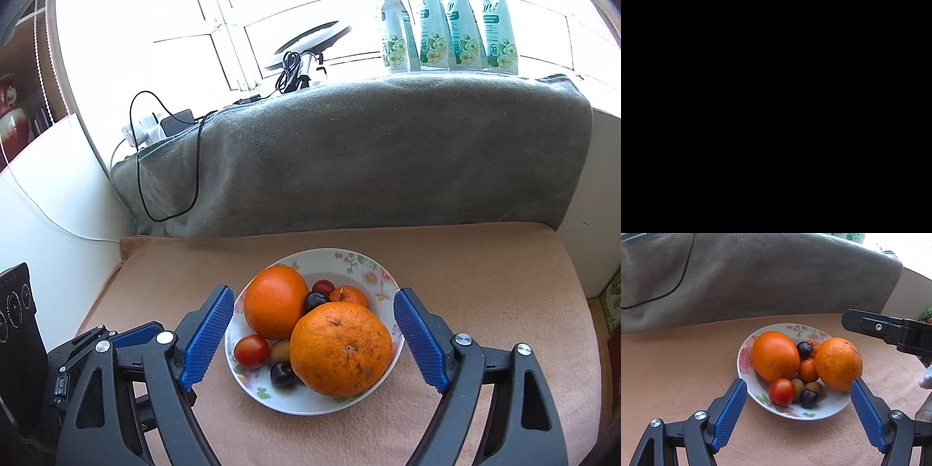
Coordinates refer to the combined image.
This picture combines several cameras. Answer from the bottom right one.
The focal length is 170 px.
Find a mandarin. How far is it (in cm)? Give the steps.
Position in the image: (807, 370)
Endpoints: (803, 360), (809, 382)
Apparent size = √((809 - 803)² + (382 - 360)²) = 23 px
Physical size ≈ 3.2 cm
Depth = focal length · physical size / apparent size = 170 · 3.2 / 23 = 23.7 cm
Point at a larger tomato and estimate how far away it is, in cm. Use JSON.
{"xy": [782, 391], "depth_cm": 18.4}
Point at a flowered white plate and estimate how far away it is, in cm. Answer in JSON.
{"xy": [831, 402], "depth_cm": 21.1}
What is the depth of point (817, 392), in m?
0.22
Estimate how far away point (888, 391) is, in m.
0.26
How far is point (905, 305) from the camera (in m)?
0.53
